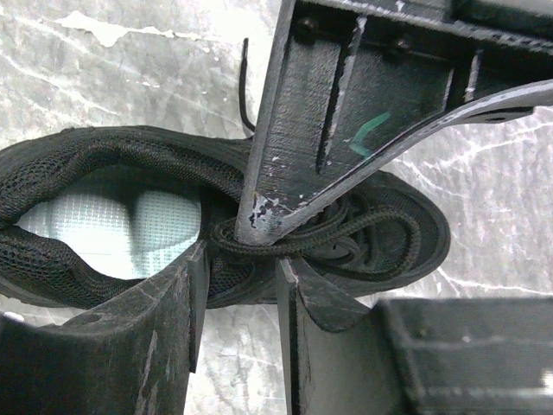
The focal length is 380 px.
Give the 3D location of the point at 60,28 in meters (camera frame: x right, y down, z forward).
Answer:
(-0.130, -0.107, 0.216)

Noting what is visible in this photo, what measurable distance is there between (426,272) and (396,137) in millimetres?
146

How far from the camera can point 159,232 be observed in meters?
0.180

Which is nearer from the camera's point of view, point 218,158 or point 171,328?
point 171,328

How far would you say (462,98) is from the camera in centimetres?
12.0

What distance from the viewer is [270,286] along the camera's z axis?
0.572 feet

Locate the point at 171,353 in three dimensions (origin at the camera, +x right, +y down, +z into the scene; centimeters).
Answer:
(-2.3, 3.2, 8.2)

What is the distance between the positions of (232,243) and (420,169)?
238mm

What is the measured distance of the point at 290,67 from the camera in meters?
0.119

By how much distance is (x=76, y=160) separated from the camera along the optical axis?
0.126 m

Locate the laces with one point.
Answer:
(354, 226)

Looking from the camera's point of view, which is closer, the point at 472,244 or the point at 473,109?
the point at 473,109

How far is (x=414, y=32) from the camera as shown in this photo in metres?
0.113

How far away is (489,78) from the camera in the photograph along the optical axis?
12.3 cm

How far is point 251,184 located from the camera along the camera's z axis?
0.127m

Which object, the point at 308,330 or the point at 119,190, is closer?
the point at 308,330

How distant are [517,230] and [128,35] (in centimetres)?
39.2

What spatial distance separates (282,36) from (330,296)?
76mm
